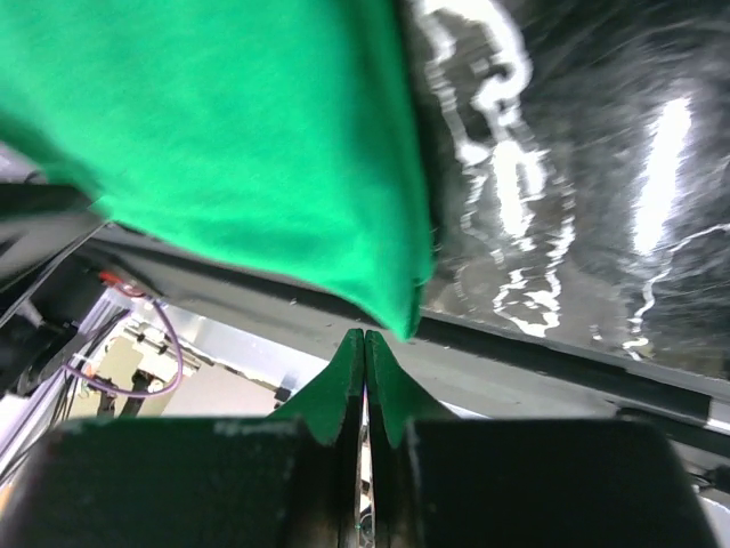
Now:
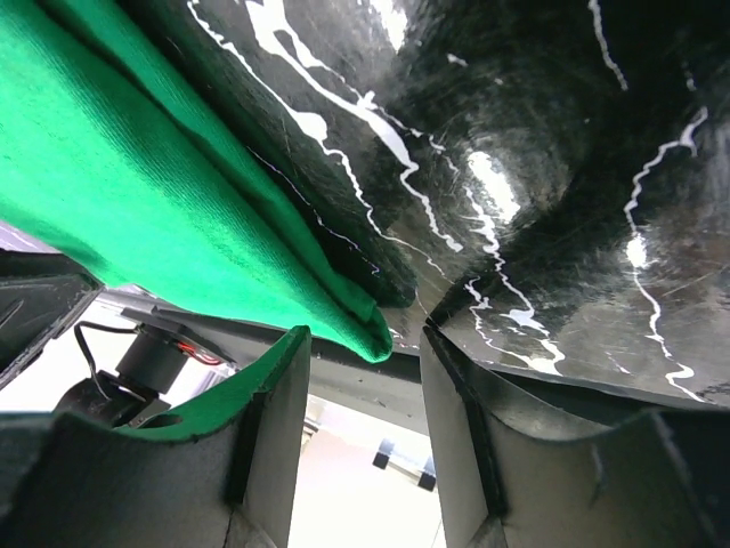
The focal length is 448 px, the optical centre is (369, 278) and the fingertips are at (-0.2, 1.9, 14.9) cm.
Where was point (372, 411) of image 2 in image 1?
[314, 351]
